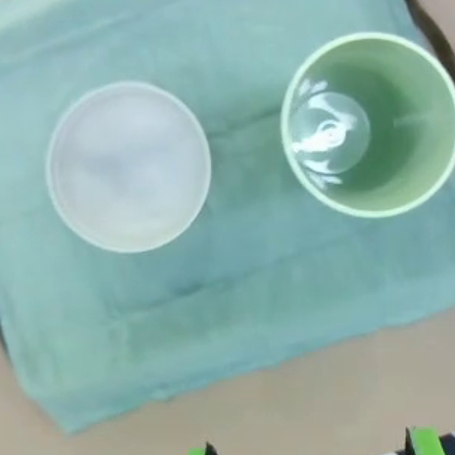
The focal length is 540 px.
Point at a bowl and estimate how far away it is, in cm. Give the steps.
Pixel: (127, 166)
Edges: (127, 81), (127, 252)
Apparent span = 252 − 81 = 171 px
Physical span ≈ 12.4 cm
Depth = focal length × physical span / apparent span = 540 × 12.4 / 171 = 39.2 cm
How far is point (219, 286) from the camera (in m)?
0.413
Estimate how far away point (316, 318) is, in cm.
43.8
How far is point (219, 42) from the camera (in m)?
0.369
